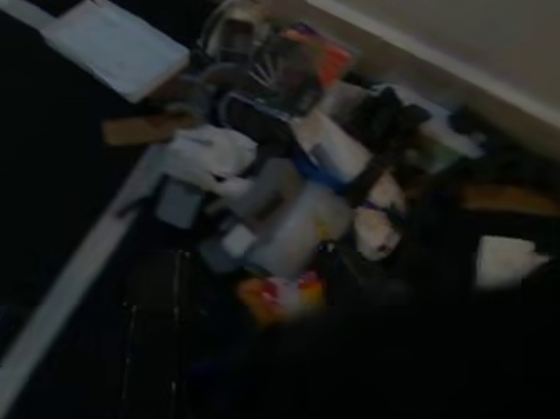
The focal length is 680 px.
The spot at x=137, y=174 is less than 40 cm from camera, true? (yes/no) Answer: no
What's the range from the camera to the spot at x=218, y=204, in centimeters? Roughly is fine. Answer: Estimated at 66 cm.
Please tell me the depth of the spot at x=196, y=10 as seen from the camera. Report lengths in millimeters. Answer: Close to 750 mm.
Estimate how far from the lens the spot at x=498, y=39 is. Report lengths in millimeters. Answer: Roughly 653 mm from the viewpoint.
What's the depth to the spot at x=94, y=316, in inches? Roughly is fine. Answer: Maybe 25 in.
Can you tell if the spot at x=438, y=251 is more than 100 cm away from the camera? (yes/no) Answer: no
